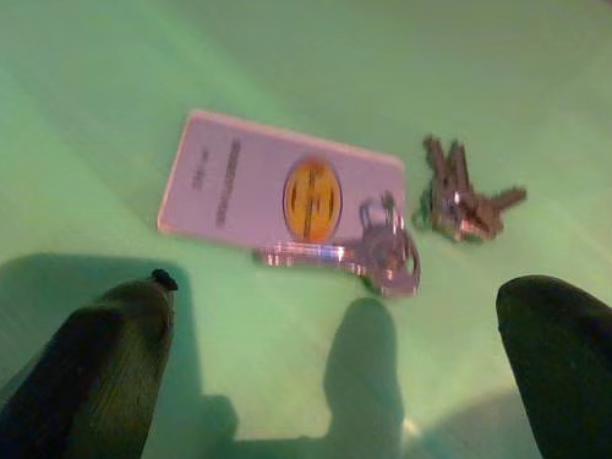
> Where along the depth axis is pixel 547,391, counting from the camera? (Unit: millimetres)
83 mm.
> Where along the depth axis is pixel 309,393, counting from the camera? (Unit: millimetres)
150 mm.
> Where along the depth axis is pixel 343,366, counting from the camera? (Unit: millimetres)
158 mm.
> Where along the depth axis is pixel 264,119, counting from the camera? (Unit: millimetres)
205 mm.
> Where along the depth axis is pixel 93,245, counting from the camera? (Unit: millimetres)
154 mm.
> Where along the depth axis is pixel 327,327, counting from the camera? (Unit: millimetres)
164 mm.
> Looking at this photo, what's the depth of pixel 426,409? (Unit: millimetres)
160 mm.
